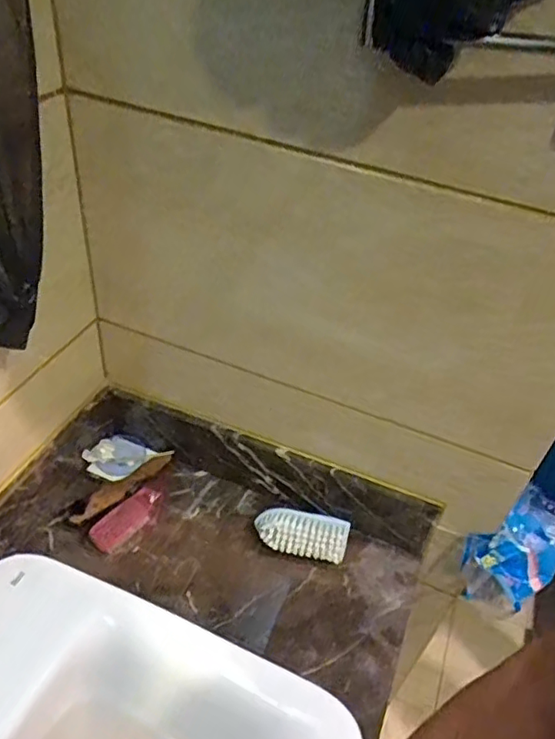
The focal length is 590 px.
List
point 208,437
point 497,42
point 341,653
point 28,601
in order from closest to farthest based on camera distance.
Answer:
point 497,42, point 28,601, point 341,653, point 208,437

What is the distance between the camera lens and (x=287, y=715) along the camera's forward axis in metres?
0.592

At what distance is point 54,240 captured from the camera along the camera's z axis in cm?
76.5

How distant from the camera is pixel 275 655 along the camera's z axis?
741mm

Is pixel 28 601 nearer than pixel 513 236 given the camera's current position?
No

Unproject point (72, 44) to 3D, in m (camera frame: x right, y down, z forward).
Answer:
(-0.211, -0.335, 0.604)

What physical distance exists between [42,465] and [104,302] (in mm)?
238

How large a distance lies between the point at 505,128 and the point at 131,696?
675mm

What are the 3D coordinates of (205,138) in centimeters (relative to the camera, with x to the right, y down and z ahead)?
(-7.4, -23.9, 60.9)

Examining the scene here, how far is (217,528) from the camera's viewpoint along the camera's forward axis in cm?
85.6

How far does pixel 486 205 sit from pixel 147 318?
1.492 ft

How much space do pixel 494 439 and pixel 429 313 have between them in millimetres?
181

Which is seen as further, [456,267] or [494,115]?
[456,267]

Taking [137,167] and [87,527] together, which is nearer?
[137,167]

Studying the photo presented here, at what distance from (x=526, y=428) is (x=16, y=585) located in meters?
0.615

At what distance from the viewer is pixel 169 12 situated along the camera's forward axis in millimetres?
525

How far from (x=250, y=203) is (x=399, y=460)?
38.3 cm

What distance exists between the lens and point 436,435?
736 millimetres

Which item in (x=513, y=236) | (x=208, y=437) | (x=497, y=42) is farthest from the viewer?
(x=208, y=437)

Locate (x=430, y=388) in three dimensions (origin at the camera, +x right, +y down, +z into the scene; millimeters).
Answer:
(187, 23, 717)

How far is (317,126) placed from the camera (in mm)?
621

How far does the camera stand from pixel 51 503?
0.826 m

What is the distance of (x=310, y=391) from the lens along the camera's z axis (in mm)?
767
